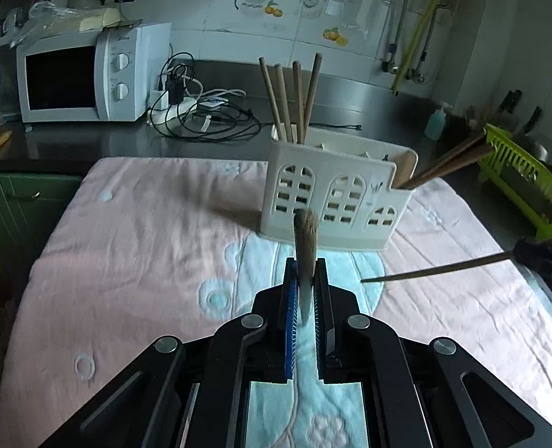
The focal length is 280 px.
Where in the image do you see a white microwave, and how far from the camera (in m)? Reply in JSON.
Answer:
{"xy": [87, 79], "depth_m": 0.512}

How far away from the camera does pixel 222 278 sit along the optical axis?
0.320 meters

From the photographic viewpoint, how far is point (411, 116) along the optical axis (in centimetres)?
104.6

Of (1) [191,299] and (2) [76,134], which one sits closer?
(1) [191,299]

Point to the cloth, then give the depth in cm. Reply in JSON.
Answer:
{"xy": [132, 247], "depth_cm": 32.6}

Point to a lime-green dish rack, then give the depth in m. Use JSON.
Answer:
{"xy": [540, 181], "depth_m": 0.478}

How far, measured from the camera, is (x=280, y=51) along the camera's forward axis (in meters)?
0.855

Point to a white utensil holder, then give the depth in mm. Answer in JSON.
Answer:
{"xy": [334, 199], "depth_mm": 333}

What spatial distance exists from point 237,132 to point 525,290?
0.732 meters

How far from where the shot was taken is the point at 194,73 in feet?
2.800

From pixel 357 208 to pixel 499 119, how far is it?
1062 mm

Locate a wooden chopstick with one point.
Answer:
(305, 238)

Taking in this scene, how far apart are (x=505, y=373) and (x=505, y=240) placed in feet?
1.211

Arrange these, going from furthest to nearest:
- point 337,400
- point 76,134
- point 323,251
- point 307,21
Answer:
point 307,21, point 76,134, point 323,251, point 337,400

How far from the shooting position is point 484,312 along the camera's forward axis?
30.9cm

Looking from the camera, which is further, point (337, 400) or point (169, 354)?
point (337, 400)

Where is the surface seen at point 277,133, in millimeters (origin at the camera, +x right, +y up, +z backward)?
(0, 101, -300)

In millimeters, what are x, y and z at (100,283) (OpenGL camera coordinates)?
(-207, -73, -276)

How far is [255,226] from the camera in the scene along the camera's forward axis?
39.6cm

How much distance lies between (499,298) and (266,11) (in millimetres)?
1028

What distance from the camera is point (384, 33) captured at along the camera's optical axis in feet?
2.688

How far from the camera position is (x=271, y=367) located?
7.1 centimetres
